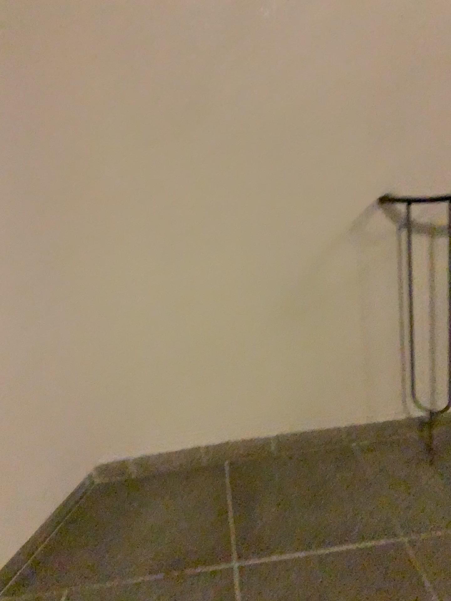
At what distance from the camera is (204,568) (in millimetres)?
1585

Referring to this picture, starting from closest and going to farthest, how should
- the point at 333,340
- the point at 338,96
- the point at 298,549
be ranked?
the point at 298,549
the point at 338,96
the point at 333,340

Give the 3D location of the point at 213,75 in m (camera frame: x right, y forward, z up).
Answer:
(-0.04, 1.75, 0.77)

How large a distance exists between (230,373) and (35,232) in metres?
0.94

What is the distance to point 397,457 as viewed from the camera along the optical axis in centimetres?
198

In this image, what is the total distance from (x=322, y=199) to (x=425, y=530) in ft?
3.90

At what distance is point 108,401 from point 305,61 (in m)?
1.52

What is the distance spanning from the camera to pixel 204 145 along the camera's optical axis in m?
1.82

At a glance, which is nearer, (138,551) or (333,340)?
(138,551)

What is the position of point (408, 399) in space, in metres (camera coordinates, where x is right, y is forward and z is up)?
(0.79, 2.15, -0.45)

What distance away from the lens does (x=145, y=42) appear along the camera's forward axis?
1.71m

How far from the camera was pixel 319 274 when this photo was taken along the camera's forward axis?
197 cm

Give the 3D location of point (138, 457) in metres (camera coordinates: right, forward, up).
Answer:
(-0.37, 2.16, -0.71)

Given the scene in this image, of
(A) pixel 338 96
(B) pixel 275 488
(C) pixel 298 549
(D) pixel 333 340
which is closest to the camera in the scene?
(C) pixel 298 549

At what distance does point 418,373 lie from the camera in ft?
6.95

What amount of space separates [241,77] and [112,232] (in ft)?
2.39

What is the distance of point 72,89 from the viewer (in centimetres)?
174

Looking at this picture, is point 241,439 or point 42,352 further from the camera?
point 241,439

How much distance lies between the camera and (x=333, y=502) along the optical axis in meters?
1.79

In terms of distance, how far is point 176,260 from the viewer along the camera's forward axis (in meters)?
1.93

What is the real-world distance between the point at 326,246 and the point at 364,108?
0.52 meters

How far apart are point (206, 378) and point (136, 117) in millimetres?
1054

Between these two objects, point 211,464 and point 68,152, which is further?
point 211,464
